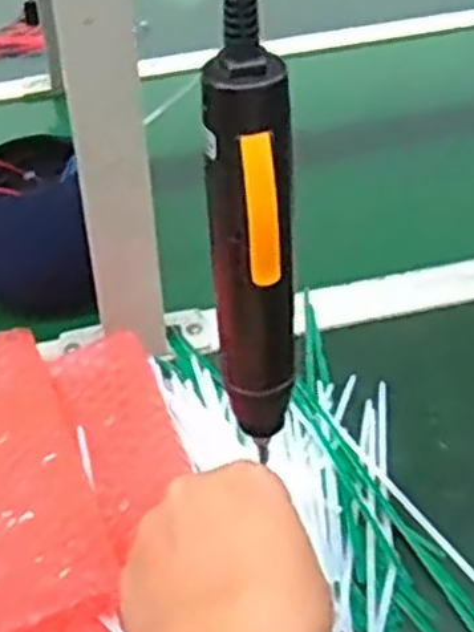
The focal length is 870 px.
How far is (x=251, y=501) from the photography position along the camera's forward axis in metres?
0.36

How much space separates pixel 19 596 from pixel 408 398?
0.25 meters

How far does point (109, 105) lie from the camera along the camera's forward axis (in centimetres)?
47.0

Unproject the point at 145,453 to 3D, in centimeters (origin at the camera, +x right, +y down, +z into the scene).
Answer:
(-5.2, 7.6, 49.8)

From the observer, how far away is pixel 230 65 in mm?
293

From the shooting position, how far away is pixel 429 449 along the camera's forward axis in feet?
1.72

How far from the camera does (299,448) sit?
1.692ft

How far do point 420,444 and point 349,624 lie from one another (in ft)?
0.40

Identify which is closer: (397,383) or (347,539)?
(347,539)

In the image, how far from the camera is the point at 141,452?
0.50 meters

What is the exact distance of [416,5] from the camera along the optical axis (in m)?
1.74

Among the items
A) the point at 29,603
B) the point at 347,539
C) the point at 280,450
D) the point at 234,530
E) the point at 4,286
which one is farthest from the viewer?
the point at 4,286

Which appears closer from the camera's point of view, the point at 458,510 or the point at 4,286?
the point at 458,510

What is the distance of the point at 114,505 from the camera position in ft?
1.58

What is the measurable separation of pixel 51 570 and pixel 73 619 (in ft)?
0.08

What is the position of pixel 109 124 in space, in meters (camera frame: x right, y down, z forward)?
(-0.071, -0.107, 0.477)

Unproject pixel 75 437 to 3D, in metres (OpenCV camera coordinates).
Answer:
(-0.092, 0.068, 0.498)

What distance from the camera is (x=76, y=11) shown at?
1.419ft

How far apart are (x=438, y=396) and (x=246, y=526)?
0.24m

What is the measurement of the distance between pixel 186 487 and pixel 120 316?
7.83 inches

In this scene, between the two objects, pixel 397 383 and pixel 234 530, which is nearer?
pixel 234 530

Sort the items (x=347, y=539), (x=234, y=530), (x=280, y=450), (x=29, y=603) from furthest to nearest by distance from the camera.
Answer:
(x=280, y=450) > (x=347, y=539) > (x=29, y=603) > (x=234, y=530)

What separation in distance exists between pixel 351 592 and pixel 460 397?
6.05 inches
